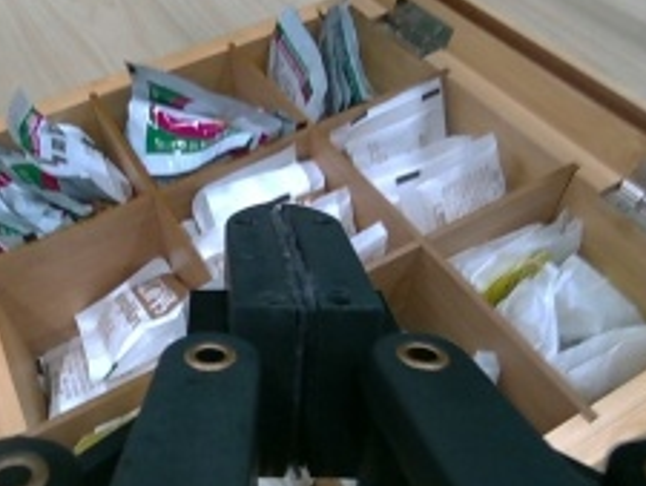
Q: Looking at this photo, is the spot at pixel column 288, row 343 or the spot at pixel column 552, row 90 farther from where the picture was taken?
A) the spot at pixel column 288, row 343
B) the spot at pixel column 552, row 90
A: B
Q: Could you check which is nearer to the camera, the spot at pixel column 205, row 202 or the spot at pixel column 233, row 392?
A) the spot at pixel column 233, row 392
B) the spot at pixel column 205, row 202
A: A
Q: Is the spot at pixel column 87, row 260 nearer to the point the photo was taken from than the spot at pixel column 590, row 24?
A) No
B) Yes
A: B
Q: How long would a straight line from the spot at pixel column 288, row 343 to the spot at pixel column 205, row 202 be?
A) 8 centimeters
B) 16 centimeters
C) 34 centimeters
A: B
Q: From where this photo was taken, how far away is the spot at pixel column 443, row 289?
A) 12 centimeters
B) 21 centimeters
A: B
